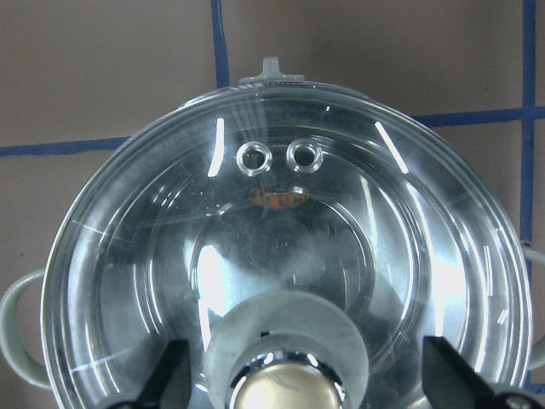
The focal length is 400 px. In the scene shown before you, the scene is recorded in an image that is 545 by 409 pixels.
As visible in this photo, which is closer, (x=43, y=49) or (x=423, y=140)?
(x=423, y=140)

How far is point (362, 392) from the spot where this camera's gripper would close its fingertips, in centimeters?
3.2

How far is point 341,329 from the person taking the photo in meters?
0.163

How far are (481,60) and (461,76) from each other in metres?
0.019

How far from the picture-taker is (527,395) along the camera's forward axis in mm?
103

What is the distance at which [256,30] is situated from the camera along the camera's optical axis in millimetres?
309

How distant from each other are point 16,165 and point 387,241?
0.986 ft

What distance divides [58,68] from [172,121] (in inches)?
7.55

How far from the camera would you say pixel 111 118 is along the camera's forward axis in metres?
0.320

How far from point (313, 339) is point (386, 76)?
0.232m

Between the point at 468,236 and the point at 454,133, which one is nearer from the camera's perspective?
the point at 468,236

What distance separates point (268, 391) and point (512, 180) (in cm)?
28.0

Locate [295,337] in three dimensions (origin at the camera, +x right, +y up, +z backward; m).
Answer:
(0.008, -0.050, -0.149)

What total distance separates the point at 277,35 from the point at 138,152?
0.174m

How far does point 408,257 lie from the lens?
9.83 inches

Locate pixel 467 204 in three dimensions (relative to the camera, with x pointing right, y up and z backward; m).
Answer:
(0.094, 0.000, -0.192)

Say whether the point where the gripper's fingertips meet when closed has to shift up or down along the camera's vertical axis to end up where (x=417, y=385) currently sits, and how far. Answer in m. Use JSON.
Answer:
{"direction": "down", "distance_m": 0.051}

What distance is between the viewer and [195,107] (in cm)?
18.8

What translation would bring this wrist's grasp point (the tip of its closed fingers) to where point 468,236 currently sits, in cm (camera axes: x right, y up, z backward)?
(8.6, 4.2, -3.9)

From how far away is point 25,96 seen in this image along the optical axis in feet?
1.047

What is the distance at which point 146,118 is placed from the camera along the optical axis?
0.319 metres

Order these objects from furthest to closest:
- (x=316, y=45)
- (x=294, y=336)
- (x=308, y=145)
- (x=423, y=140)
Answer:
(x=316, y=45)
(x=308, y=145)
(x=423, y=140)
(x=294, y=336)

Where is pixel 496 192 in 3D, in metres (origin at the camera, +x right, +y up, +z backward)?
(0.181, 0.010, -0.321)

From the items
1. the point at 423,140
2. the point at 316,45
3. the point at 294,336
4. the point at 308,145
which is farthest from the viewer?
the point at 316,45

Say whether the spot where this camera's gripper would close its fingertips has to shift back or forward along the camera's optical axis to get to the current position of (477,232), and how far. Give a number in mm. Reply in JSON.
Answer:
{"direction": "forward", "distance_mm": 35}

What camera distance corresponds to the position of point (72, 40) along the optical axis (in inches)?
12.31

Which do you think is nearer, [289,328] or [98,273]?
[289,328]
